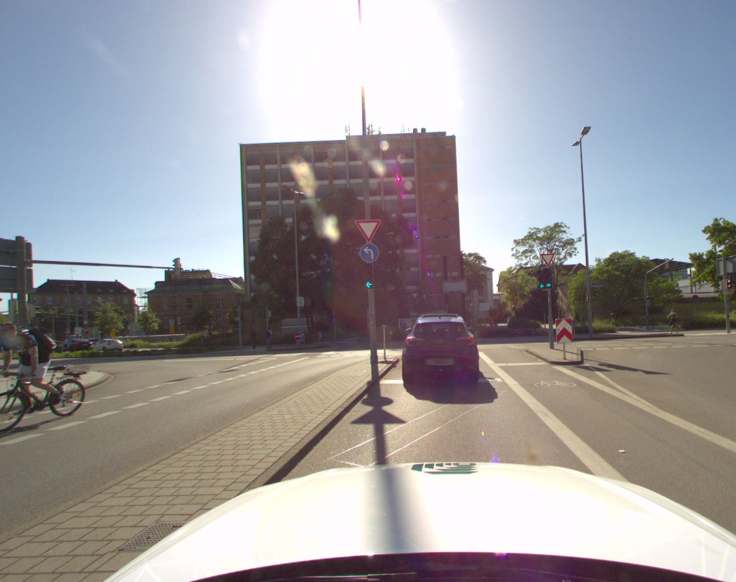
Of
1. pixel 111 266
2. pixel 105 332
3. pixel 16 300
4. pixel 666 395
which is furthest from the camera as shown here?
pixel 105 332

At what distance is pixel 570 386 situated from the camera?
7487mm

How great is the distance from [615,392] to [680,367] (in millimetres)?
4162

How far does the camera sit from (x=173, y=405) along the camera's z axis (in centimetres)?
828

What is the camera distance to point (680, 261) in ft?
203

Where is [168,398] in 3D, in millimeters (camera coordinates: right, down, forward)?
(-4236, 2349, 9455)

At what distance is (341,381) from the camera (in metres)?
9.02

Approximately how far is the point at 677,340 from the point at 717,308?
4509 cm

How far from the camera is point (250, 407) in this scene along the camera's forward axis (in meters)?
7.41

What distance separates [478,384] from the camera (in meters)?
8.33

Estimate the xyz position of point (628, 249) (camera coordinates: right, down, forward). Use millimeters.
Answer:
(29896, -4840, 41267)

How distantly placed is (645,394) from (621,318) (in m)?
41.7

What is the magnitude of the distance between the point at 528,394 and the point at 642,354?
807 cm

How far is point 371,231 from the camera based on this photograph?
42.9 ft

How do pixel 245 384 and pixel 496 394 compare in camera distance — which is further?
pixel 245 384

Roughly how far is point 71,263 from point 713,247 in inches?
2222

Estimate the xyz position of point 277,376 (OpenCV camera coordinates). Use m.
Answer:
(-2.44, 2.39, 11.62)

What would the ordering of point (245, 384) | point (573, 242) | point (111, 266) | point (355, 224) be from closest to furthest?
point (245, 384) < point (355, 224) < point (111, 266) < point (573, 242)

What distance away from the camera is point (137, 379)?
14.8 m

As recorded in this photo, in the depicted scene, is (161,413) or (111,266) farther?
(111,266)

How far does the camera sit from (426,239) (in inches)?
3092

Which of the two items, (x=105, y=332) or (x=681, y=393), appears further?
(x=105, y=332)

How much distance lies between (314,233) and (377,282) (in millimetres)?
10170
